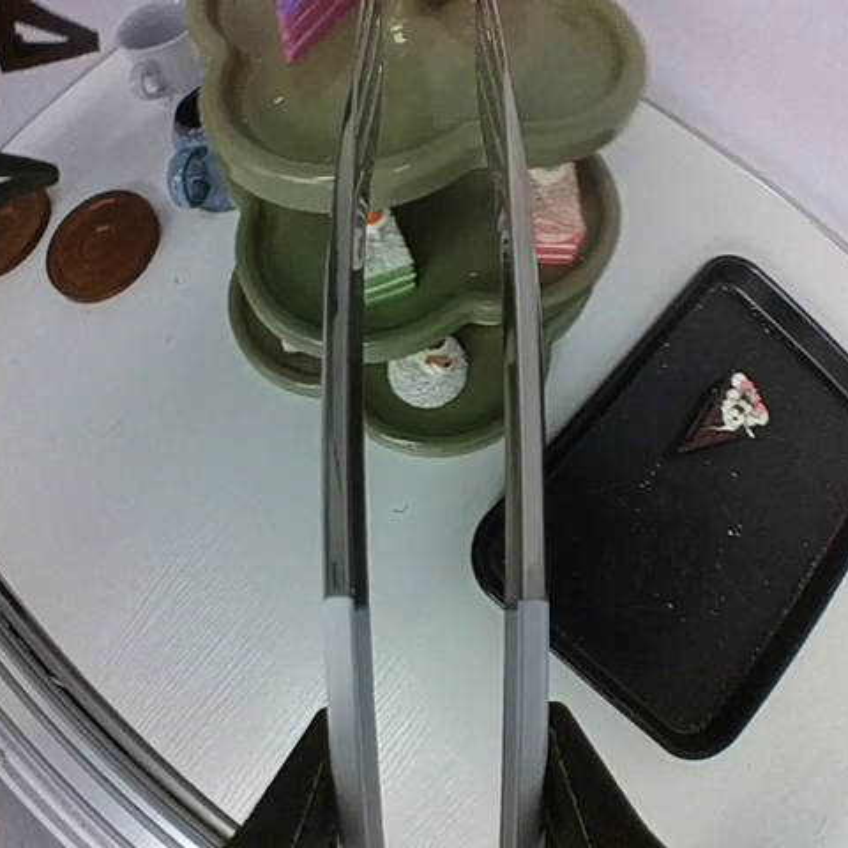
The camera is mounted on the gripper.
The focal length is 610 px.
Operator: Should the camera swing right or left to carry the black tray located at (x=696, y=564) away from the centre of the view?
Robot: left
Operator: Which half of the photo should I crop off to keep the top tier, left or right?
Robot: left
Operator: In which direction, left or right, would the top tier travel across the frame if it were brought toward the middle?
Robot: left
